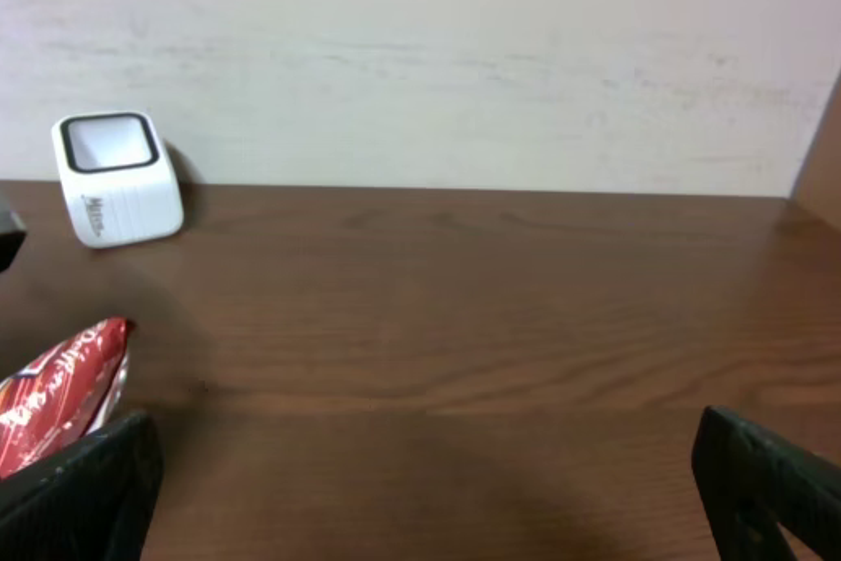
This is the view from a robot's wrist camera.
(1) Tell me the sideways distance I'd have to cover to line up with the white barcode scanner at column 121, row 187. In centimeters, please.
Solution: 25.3 cm to the left
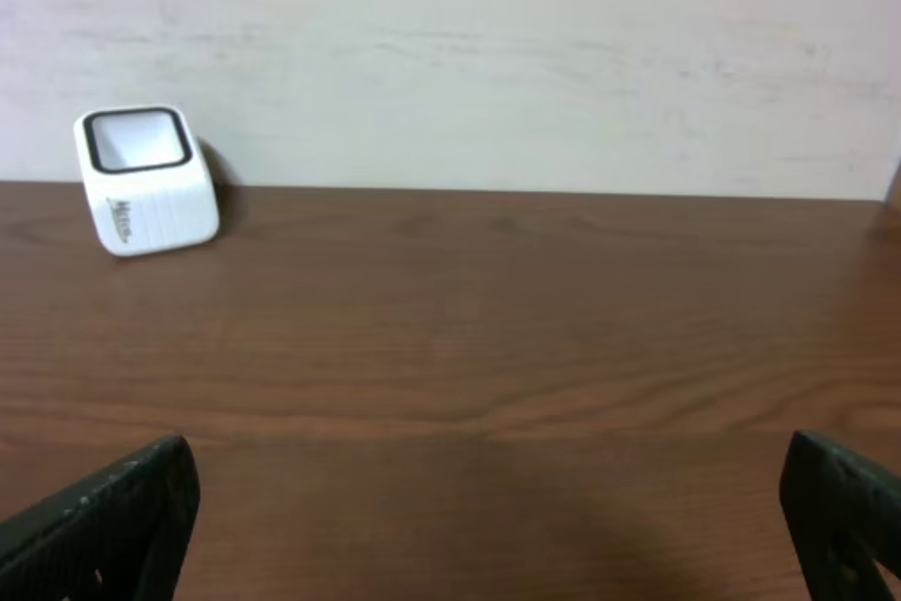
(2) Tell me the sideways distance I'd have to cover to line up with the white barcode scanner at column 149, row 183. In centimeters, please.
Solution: 25.9 cm to the left
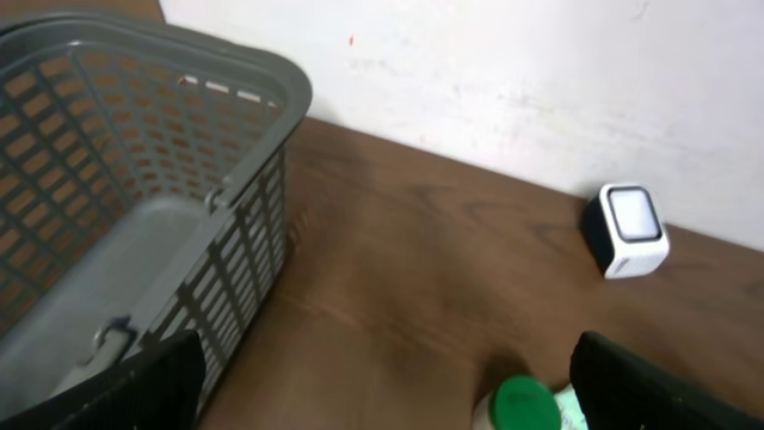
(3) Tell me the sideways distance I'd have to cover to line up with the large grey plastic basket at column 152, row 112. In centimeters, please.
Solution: 25.7 cm to the left
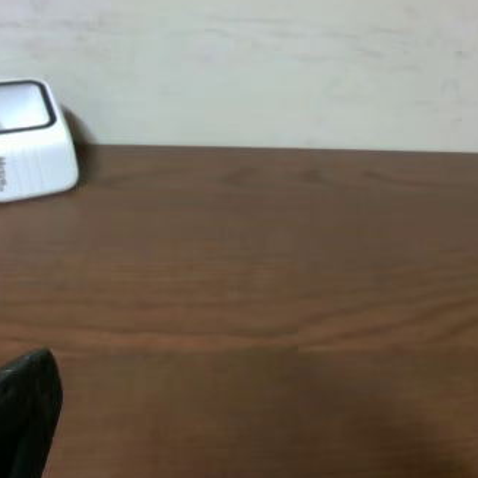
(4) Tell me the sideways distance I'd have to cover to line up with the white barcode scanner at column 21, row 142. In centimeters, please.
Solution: 25.9 cm to the left
